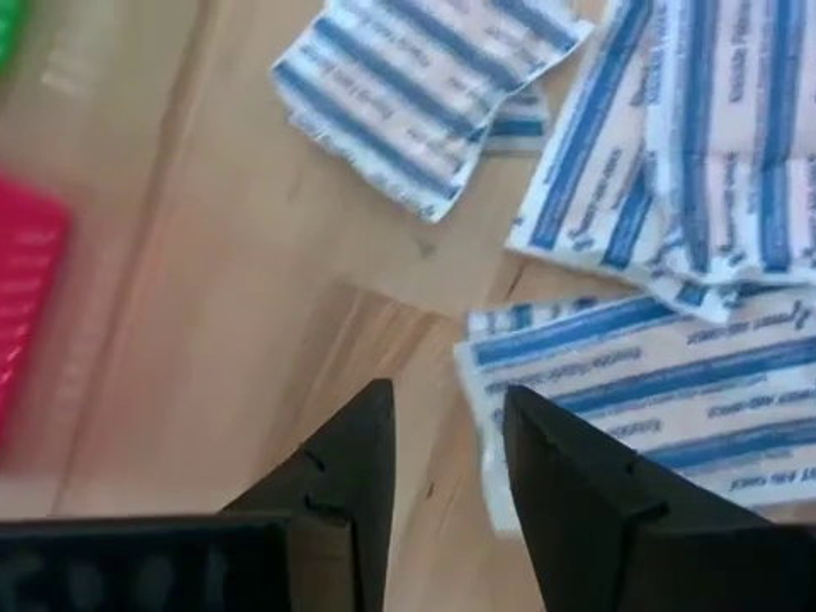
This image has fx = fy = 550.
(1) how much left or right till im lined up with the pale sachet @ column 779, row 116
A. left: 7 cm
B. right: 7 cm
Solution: B. right: 7 cm
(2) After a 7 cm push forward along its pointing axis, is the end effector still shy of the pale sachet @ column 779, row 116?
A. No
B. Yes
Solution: A. No
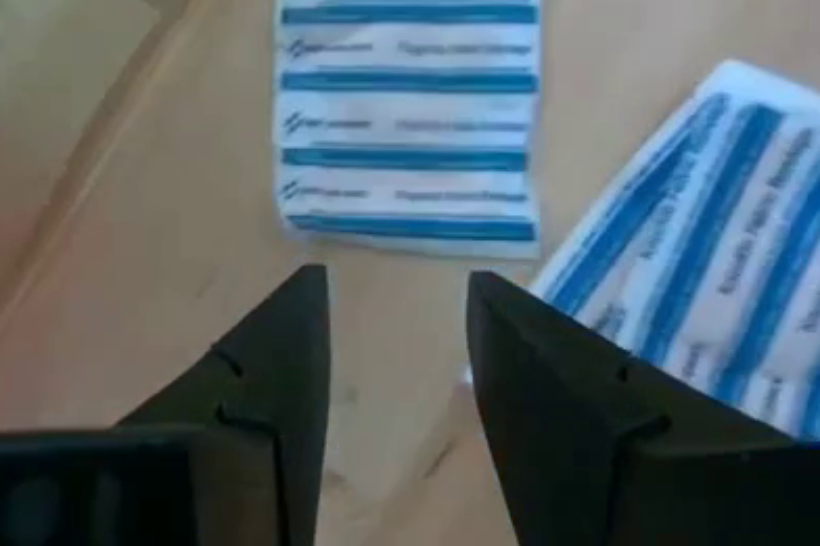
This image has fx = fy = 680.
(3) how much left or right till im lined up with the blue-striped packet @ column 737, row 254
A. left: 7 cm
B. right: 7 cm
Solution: B. right: 7 cm
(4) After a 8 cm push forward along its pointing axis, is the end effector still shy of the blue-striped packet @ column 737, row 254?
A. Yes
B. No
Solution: B. No
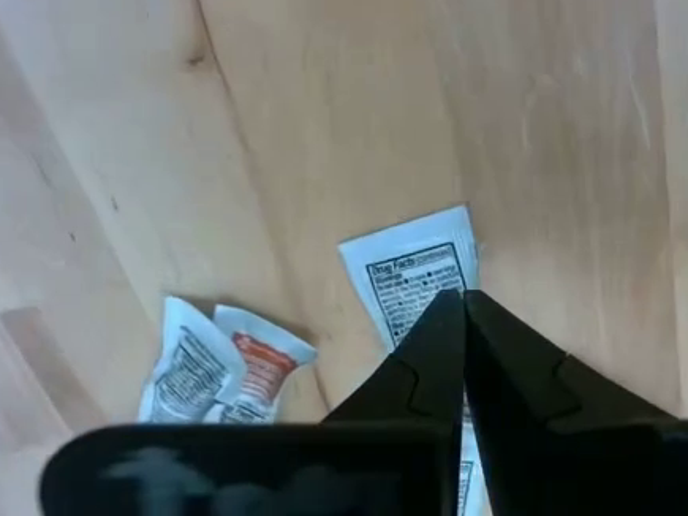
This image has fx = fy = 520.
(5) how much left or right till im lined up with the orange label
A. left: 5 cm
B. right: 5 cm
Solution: A. left: 5 cm
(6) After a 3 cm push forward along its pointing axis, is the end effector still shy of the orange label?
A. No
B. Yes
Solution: A. No
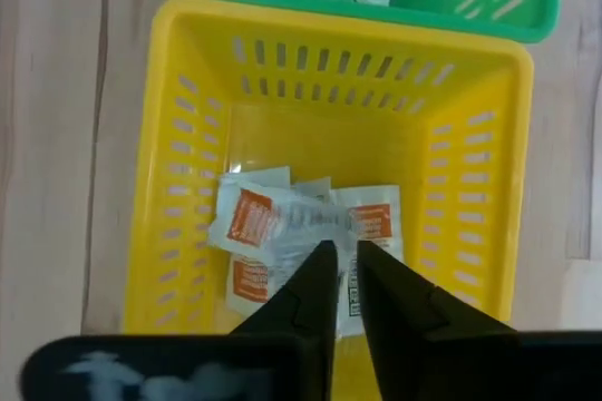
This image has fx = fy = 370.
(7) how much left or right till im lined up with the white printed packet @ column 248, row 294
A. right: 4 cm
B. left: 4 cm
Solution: B. left: 4 cm
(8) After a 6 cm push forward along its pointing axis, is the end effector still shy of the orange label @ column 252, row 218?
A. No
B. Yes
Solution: A. No
